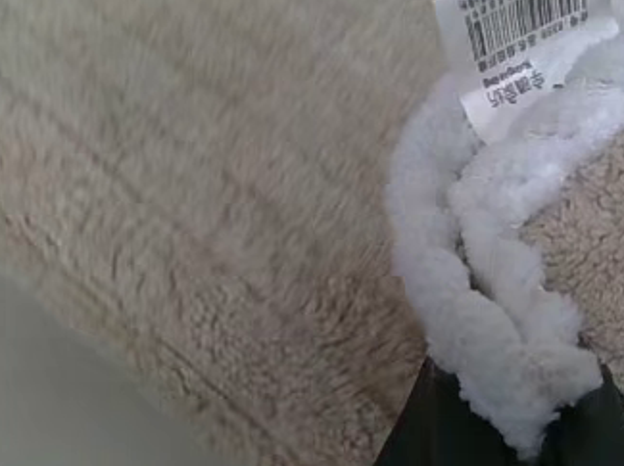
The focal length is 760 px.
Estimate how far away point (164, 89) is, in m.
0.117
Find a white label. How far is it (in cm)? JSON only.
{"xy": [519, 27], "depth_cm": 9.6}
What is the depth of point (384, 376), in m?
0.094
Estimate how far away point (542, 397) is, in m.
0.068
